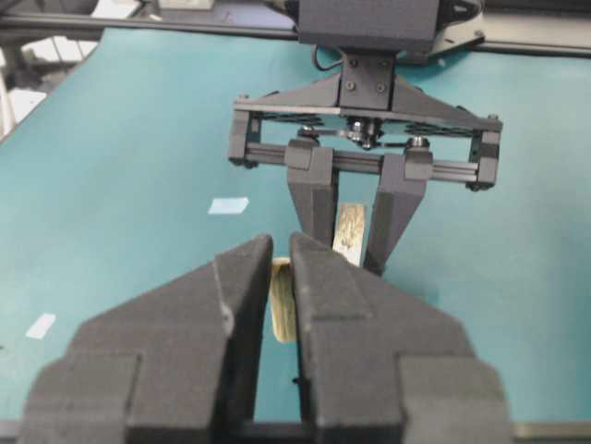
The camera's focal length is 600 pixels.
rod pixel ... column 283, row 311
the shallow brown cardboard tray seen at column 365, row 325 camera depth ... Not found.
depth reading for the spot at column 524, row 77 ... 23.4 inches.
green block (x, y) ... Not visible.
